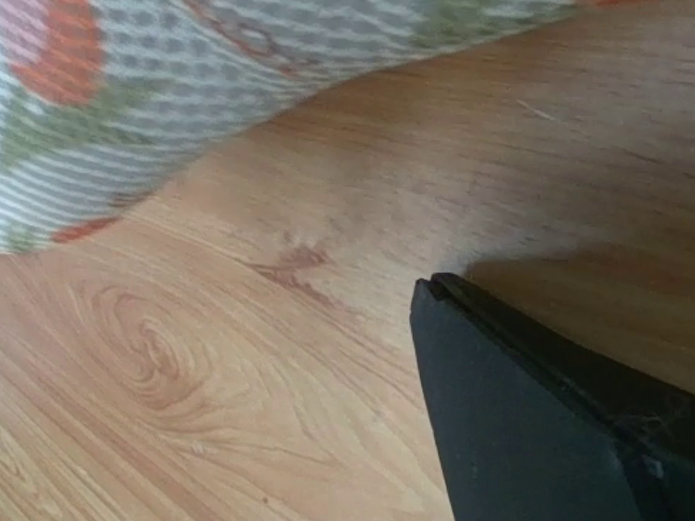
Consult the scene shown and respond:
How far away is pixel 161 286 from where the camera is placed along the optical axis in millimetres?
223

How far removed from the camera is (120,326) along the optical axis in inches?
9.54

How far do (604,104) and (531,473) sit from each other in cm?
5.1

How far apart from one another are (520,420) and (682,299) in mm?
32

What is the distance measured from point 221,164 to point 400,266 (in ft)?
0.168

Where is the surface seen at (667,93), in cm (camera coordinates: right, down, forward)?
(3.9, -2.1, 12.2)

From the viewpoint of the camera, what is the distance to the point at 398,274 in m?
0.164

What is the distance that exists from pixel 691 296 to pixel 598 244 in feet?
0.045

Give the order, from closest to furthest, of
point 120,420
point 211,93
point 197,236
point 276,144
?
point 211,93 < point 276,144 < point 197,236 < point 120,420

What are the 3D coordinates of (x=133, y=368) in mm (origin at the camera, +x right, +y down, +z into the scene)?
(-58, 29, 243)

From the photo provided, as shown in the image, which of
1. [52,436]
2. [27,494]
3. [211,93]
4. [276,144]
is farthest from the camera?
[27,494]

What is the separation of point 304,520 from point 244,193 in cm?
7.0

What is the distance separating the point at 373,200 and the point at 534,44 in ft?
0.139

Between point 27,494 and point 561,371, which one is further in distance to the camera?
point 27,494

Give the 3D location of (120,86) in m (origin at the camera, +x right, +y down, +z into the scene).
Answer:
(-0.031, -0.023, 0.120)

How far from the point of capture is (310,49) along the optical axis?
0.113 m

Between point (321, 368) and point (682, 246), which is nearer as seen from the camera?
point (682, 246)

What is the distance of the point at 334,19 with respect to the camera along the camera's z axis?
105 mm

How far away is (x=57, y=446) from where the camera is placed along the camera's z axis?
0.292 m

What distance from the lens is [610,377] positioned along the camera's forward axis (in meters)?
0.104

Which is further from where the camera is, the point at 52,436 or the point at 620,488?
the point at 52,436

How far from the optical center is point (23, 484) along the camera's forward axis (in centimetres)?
32.5

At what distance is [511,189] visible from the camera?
14.3 cm
